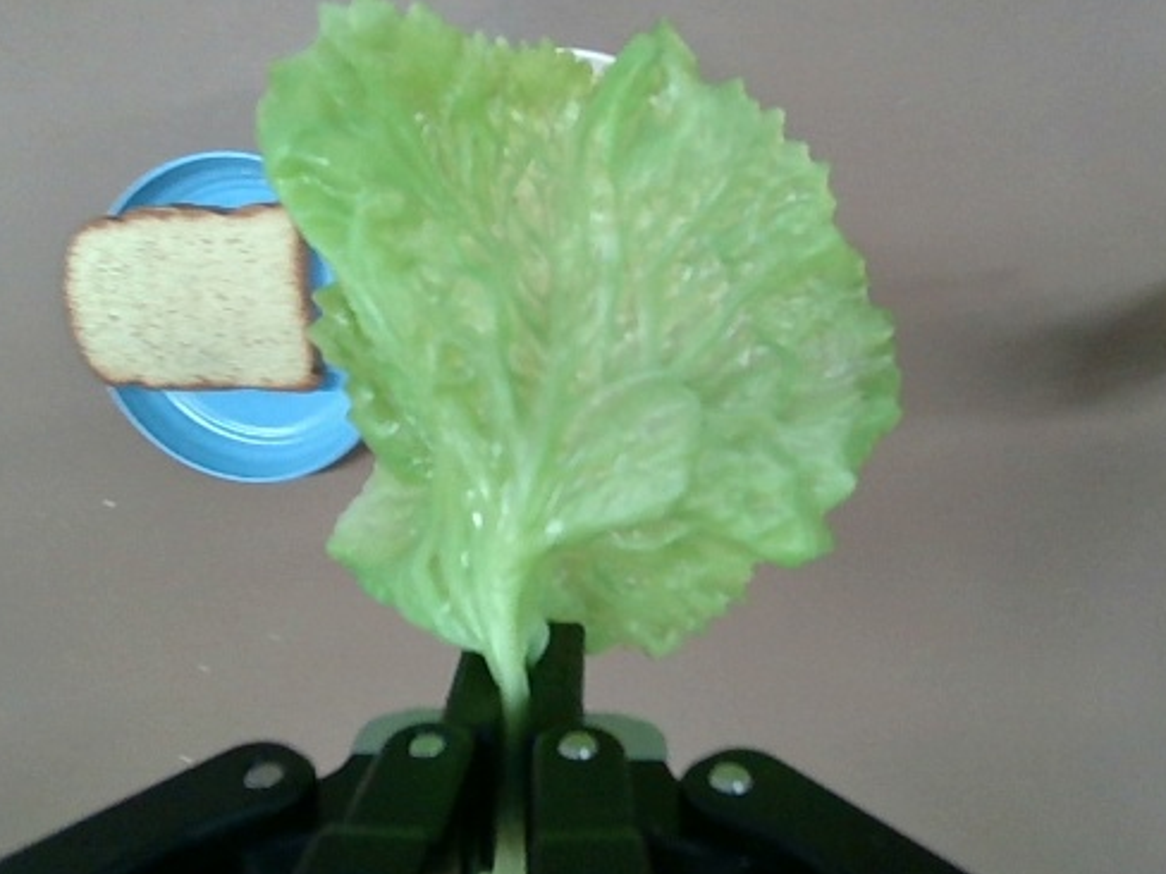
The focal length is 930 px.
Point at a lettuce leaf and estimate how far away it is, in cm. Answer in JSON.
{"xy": [603, 328], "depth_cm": 13.0}
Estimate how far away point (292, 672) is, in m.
0.618
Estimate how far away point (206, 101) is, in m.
0.547
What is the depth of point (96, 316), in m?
0.529
